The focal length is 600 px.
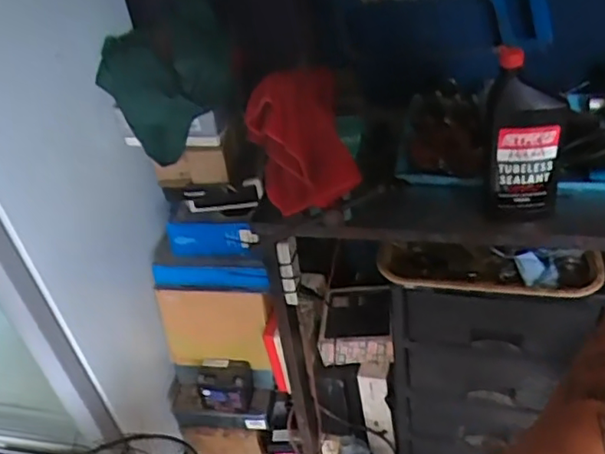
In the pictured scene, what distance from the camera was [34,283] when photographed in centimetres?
102.5

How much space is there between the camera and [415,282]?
0.990m

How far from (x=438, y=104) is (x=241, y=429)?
89.9 centimetres

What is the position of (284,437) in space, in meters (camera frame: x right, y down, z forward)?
(-0.046, 0.546, 1.557)

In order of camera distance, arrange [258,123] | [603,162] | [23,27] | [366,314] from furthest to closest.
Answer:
1. [366,314]
2. [23,27]
3. [603,162]
4. [258,123]

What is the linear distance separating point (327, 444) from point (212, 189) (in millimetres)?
708

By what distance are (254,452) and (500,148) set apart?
1.047 meters

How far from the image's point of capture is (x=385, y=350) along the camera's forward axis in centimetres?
129.6

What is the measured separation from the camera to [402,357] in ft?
3.739

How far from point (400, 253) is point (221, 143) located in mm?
405

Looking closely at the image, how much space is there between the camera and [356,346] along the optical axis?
4.278 ft

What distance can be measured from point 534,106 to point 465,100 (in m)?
0.336

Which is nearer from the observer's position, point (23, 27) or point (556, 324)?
point (556, 324)

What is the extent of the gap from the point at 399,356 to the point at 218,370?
0.483 meters

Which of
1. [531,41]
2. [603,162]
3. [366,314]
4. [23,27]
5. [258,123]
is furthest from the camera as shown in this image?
[366,314]

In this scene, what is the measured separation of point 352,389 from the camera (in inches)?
53.88

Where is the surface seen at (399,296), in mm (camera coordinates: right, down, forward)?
(168, 120, 1030)

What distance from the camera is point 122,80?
1.039 metres

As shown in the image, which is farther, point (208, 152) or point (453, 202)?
point (208, 152)

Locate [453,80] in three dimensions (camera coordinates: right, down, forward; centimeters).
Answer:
(29.5, -28.7, 116.2)

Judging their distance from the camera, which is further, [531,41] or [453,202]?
[531,41]

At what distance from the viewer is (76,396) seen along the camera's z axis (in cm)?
114.2

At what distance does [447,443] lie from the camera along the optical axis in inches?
49.93
